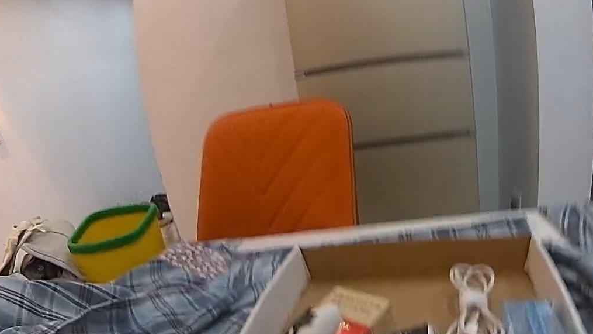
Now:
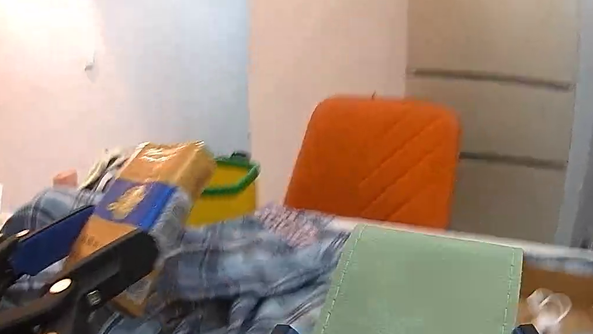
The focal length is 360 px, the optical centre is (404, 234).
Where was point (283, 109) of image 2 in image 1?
[186, 142]
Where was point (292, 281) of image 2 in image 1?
[205, 317]
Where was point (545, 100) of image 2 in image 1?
[440, 72]
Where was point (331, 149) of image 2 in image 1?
[228, 170]
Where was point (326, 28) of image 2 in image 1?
[214, 50]
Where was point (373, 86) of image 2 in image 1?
[269, 97]
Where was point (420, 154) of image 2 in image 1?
[313, 154]
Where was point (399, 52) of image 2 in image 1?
[289, 58]
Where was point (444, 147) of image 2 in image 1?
[335, 140]
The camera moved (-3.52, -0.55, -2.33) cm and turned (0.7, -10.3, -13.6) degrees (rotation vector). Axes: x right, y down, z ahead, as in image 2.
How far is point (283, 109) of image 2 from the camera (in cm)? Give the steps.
Same point in image 1: (186, 142)
Lens distortion: too large to triangulate
Depth ≈ 165.3 cm
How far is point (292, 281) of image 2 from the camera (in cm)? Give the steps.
Same point in image 1: (205, 317)
Lens distortion: too large to triangulate
Depth ≈ 36.4 cm
